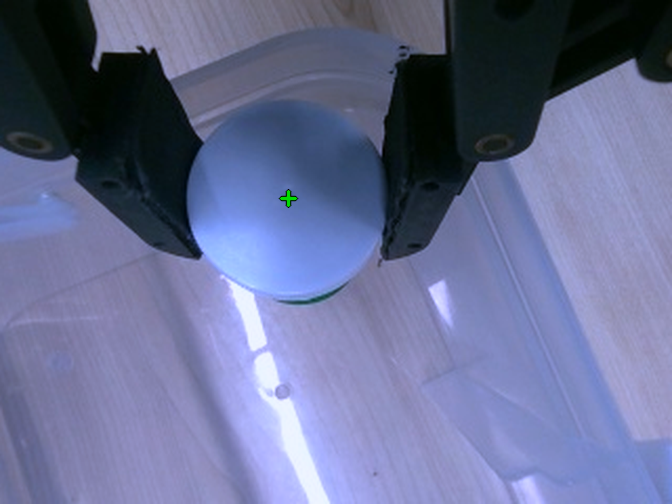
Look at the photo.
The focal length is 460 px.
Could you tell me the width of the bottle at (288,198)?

3.8cm

